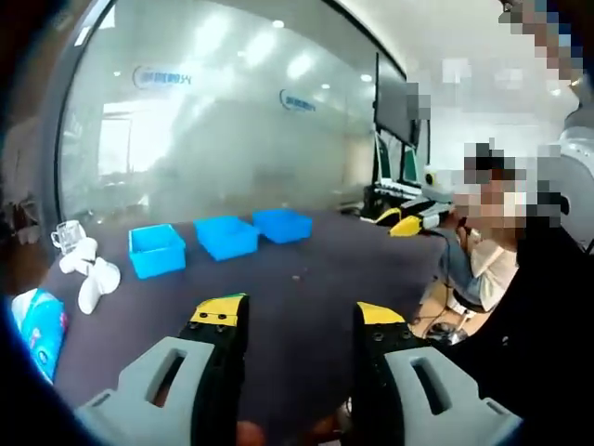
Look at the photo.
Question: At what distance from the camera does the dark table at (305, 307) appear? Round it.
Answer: 11 in

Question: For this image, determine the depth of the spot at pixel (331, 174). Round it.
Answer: 43 in

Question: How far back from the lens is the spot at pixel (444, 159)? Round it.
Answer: 79 in

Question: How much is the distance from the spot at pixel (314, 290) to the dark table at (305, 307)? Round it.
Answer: 2 in

